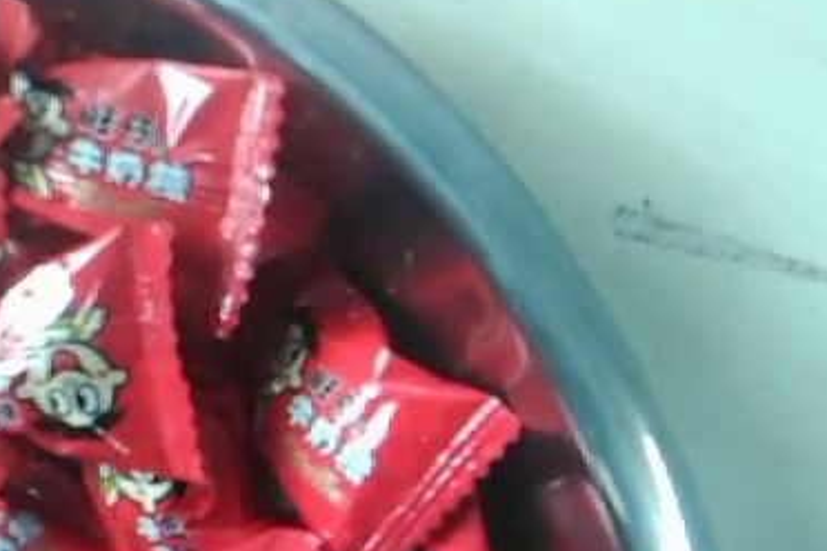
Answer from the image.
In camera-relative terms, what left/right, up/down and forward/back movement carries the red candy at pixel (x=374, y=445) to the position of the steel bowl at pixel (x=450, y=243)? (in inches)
right: 0.3, then up: 0.9, then back: 0.5

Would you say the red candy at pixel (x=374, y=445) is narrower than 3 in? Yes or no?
yes

